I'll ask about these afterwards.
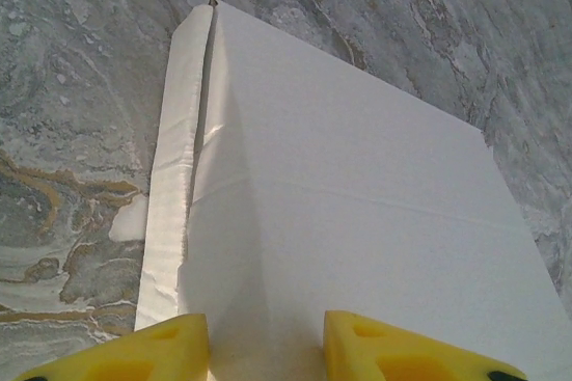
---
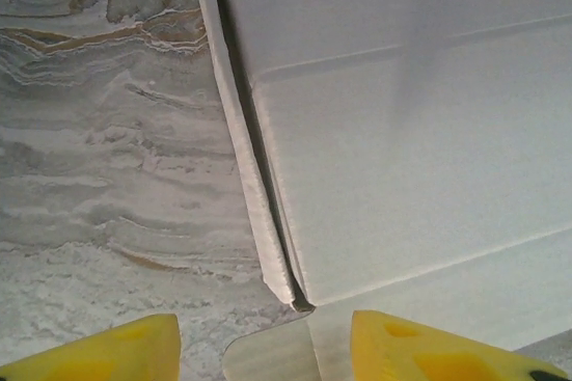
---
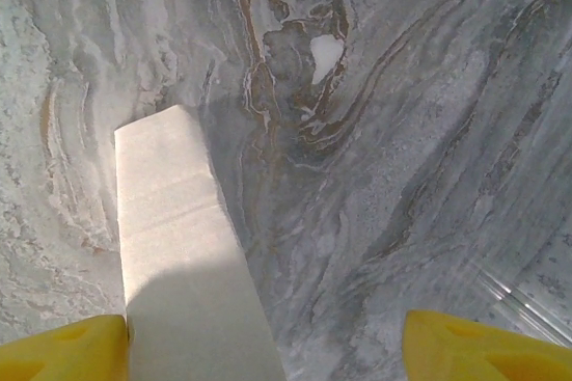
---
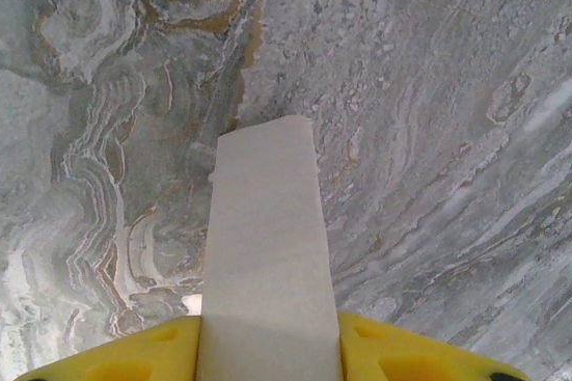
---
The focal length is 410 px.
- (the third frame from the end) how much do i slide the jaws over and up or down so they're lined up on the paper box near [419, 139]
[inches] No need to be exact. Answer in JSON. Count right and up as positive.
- {"right_in": 2, "up_in": 1}
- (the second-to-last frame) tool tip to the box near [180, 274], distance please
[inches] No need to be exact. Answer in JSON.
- {"result_in": 1}
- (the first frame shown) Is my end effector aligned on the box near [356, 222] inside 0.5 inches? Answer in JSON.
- {"result": false}
